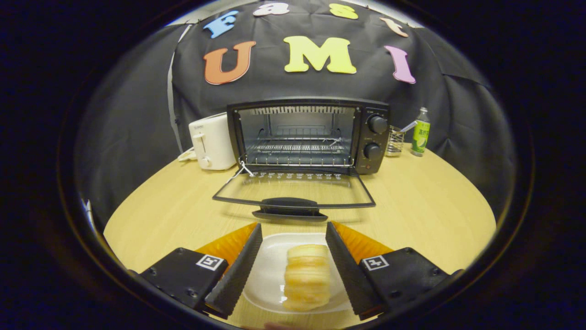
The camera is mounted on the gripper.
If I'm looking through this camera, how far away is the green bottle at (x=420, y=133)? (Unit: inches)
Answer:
17 inches
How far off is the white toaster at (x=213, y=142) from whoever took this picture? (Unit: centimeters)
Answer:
37 centimeters
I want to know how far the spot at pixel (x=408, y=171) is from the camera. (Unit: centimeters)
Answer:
36 centimeters
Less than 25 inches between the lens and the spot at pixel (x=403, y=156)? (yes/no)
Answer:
Yes
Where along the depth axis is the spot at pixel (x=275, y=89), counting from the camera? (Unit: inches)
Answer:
21 inches
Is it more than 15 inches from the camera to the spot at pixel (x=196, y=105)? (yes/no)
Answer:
Yes
